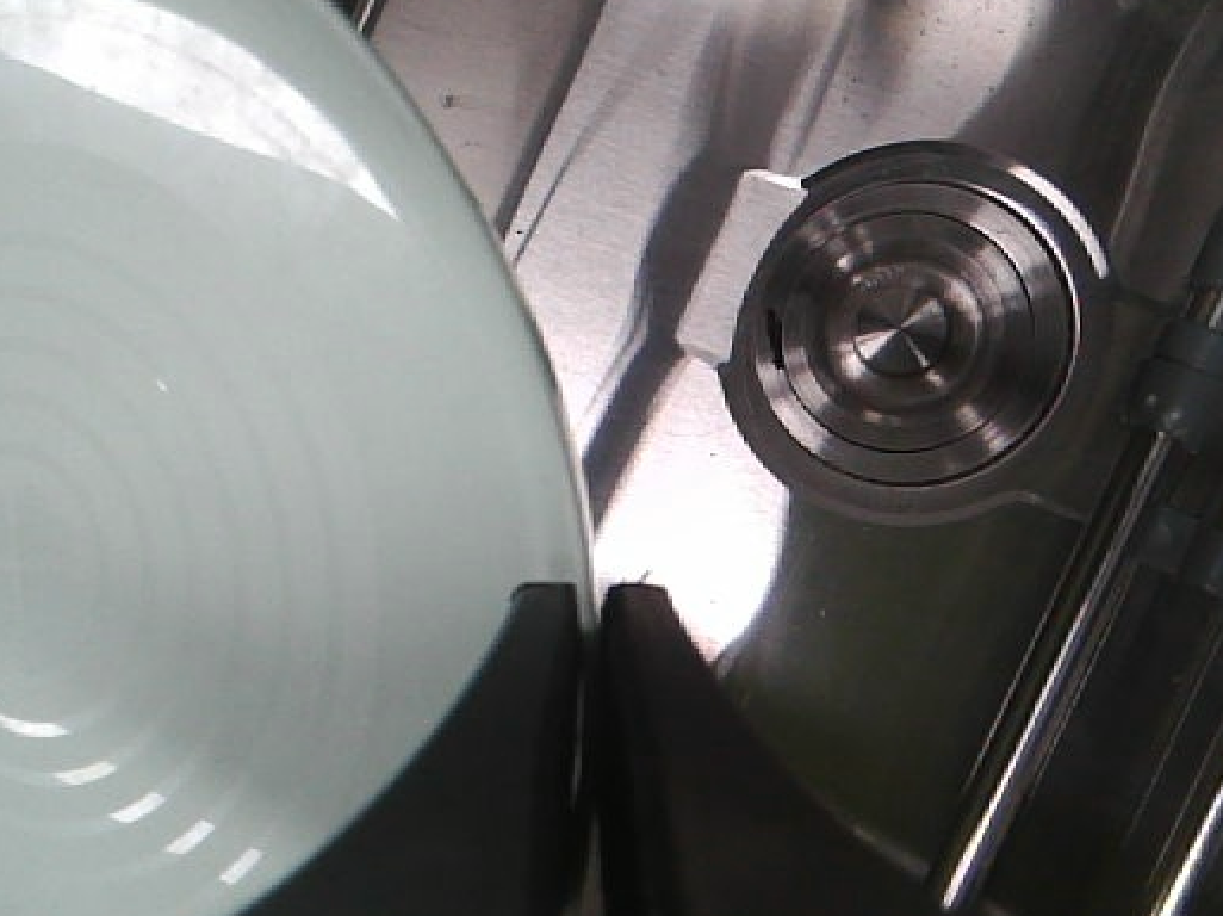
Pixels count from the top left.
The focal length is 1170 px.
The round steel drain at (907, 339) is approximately 4.5 inches in width.
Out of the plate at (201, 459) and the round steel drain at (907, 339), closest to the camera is the plate.
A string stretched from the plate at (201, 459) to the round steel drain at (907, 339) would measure 12.2 inches.
